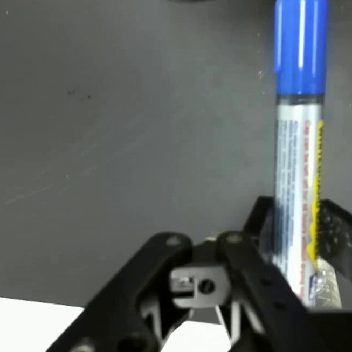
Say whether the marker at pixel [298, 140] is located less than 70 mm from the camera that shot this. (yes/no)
No.
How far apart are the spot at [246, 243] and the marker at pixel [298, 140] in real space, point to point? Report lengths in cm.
Around 4.9 cm.
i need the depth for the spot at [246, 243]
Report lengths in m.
Around 0.119 m.
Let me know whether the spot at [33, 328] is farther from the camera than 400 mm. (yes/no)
Yes.
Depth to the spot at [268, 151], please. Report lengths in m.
Around 0.321 m.
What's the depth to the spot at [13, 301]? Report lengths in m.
Around 0.522 m.
